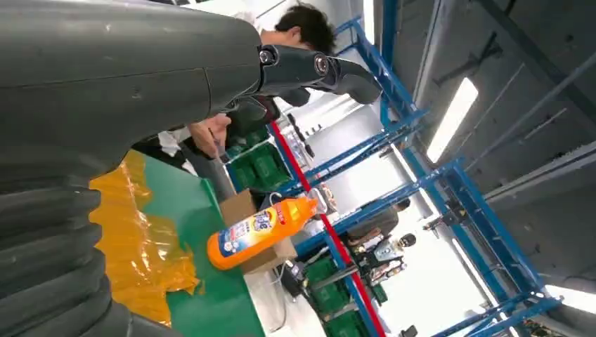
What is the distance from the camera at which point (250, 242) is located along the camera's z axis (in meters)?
0.664

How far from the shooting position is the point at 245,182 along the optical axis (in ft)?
9.249
